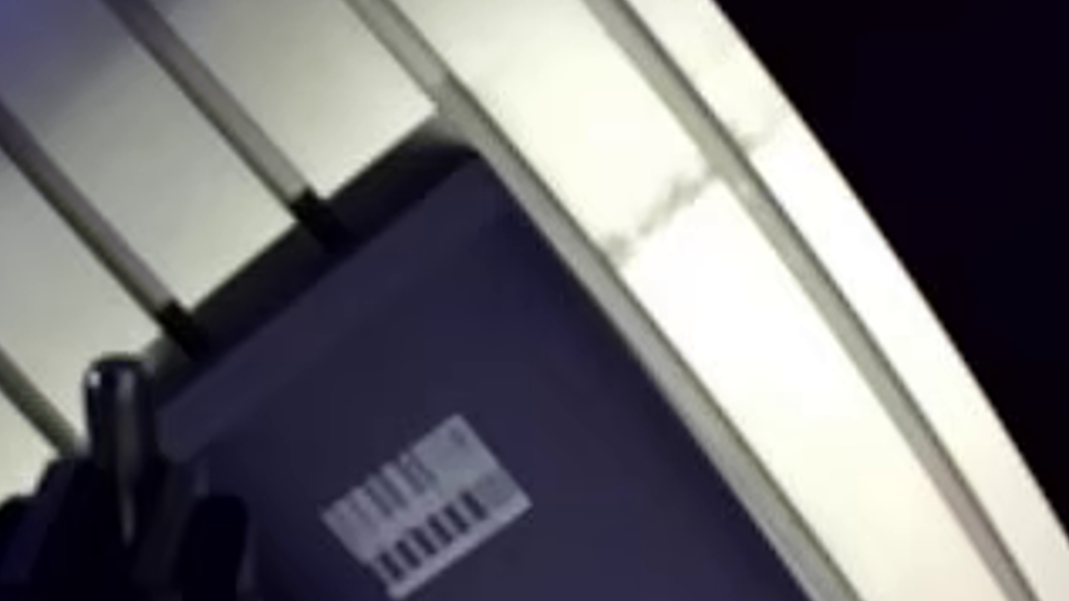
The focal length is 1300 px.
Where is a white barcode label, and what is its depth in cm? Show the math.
Pixel: (419, 508)
Endpoints: (358, 558), (497, 456)
Span in pixels = √((497 − 358)² + (558 − 456)²) = 172 px
True span ≈ 5.1 cm
Distance from the camera = focal length × true span ÷ span in pixels = 1300 × 5.1 ÷ 172 = 38.5 cm
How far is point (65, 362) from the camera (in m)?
0.370
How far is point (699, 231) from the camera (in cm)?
35.6
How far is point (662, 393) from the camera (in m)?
0.361
